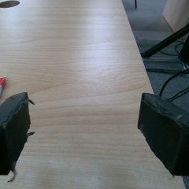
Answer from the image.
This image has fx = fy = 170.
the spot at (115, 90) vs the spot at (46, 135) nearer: The spot at (46, 135)
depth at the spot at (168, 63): 50 inches
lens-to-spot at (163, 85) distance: 44 inches
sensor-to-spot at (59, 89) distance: 7 inches
